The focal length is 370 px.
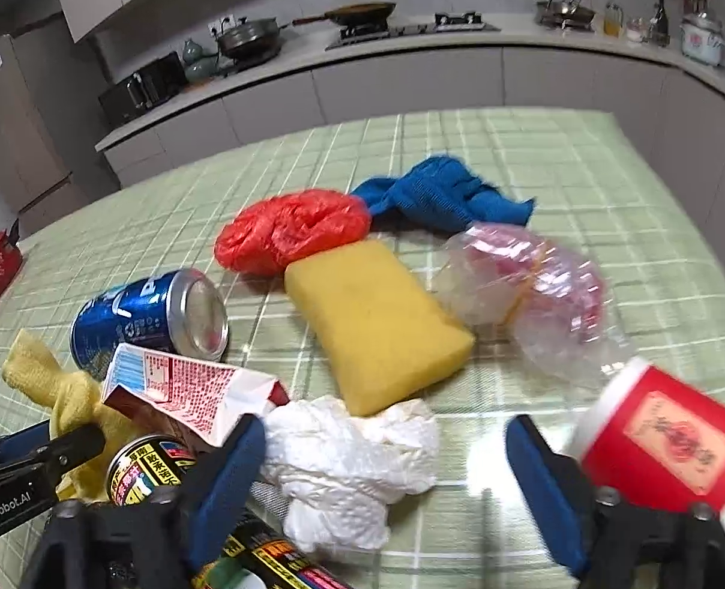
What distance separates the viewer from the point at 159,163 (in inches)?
67.25

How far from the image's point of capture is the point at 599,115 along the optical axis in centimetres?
36.2

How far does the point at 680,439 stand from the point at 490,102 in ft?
5.207

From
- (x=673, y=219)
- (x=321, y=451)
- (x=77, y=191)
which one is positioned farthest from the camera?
(x=77, y=191)

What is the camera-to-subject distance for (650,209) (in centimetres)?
22.9

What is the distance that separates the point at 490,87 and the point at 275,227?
1.452 meters

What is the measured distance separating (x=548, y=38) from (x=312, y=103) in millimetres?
1041

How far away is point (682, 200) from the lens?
1.221 meters

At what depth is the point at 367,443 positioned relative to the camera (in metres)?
0.118

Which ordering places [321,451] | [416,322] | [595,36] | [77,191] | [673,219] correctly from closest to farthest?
[321,451] < [416,322] < [673,219] < [595,36] < [77,191]

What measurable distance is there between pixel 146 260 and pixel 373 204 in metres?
0.245

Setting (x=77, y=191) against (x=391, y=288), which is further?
(x=77, y=191)

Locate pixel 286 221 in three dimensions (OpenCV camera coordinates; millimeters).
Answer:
(-50, -48, 235)

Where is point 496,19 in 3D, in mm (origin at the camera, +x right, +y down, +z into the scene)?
(622, -1364, 1344)

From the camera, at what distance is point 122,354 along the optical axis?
169 mm

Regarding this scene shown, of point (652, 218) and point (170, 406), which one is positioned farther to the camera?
point (652, 218)

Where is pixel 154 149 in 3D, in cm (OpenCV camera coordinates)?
(-112.0, -79.4, 164.7)

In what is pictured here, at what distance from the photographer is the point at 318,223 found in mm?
239

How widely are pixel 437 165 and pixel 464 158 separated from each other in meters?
0.105

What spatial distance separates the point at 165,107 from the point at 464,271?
1.977 m

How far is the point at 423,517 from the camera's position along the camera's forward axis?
0.450ft

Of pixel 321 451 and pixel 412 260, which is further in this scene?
pixel 412 260

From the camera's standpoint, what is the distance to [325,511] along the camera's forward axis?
105 mm
